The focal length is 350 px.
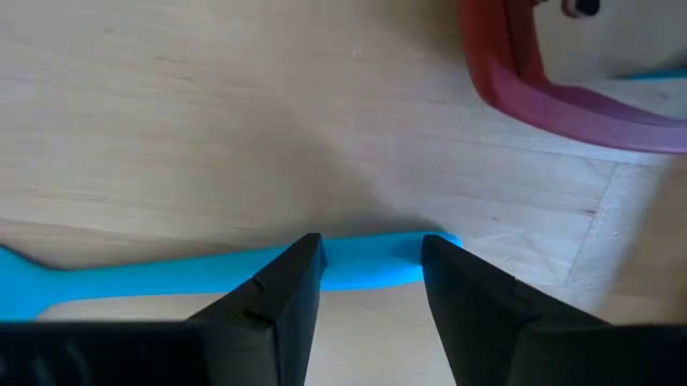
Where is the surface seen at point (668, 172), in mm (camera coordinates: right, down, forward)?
(97, -6, 103)

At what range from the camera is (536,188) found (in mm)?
105

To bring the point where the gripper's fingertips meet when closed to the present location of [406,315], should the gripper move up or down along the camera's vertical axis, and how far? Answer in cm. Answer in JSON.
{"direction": "down", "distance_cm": 2.5}

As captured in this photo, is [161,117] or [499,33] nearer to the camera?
[499,33]

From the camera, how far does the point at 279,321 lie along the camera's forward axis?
0.061 m

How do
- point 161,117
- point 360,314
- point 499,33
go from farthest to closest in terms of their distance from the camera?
point 360,314 → point 161,117 → point 499,33

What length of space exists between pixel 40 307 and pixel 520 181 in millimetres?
159

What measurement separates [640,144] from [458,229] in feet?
0.164

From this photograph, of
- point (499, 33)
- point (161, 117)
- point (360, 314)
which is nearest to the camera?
point (499, 33)

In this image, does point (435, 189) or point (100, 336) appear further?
point (435, 189)

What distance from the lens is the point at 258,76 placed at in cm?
9.3

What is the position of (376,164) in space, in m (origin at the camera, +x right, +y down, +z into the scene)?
(0.010, -0.008, 0.102)

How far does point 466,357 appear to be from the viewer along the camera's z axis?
0.078 m

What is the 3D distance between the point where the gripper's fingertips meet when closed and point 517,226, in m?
0.045

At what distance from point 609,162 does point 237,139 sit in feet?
0.356

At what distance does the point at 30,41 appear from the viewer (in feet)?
0.296

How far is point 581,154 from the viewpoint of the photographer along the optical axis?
0.101 metres

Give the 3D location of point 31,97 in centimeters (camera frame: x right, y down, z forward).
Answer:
(-8.6, -2.6, 9.5)

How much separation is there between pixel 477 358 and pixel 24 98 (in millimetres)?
133

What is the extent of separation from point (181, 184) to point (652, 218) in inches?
5.74

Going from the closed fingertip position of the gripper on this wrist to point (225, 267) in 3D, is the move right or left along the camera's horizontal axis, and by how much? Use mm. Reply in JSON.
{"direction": "left", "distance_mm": 47}

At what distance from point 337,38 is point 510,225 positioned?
0.251ft

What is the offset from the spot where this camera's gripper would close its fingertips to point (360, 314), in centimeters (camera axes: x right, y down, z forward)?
(-0.4, 2.4, 1.3)

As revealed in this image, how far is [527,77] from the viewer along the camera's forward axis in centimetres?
7.4

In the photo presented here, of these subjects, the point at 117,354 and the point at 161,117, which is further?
the point at 161,117

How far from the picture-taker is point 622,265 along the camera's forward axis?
0.115 metres

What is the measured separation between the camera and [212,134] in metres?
0.099
